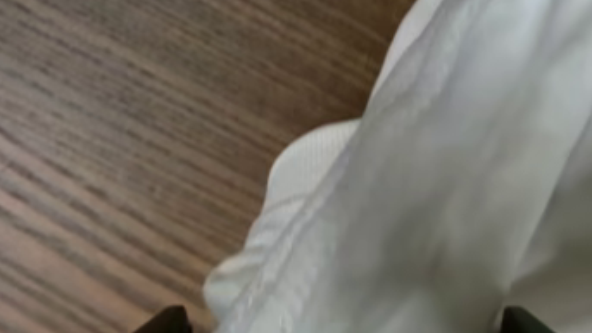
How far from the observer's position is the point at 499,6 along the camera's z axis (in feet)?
0.324

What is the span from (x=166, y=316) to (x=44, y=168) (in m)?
0.053

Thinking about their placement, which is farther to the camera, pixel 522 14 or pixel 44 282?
pixel 44 282

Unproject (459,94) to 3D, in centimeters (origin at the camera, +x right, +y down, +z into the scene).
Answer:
(3.1, -1.4, 10.2)

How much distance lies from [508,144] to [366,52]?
0.109ft

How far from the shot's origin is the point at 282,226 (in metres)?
0.119

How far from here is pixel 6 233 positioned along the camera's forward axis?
0.131 metres

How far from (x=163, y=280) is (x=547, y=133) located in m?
0.089

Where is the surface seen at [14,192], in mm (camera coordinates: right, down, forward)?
(-61, 5, 127)

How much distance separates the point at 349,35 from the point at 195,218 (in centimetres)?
5.2

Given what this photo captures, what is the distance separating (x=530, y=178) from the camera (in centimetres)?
10.7

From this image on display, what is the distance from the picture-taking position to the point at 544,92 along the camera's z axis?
0.104 m

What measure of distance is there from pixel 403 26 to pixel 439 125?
21 millimetres

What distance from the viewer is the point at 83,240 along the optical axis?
13.0 centimetres

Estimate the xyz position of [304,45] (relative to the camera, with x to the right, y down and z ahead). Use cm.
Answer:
(0.2, -2.4, 11.2)

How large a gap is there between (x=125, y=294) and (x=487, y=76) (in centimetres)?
9.3

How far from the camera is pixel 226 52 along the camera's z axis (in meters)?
0.114

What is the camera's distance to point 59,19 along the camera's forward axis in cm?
11.5

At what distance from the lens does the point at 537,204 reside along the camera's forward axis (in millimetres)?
108

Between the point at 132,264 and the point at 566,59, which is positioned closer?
the point at 566,59
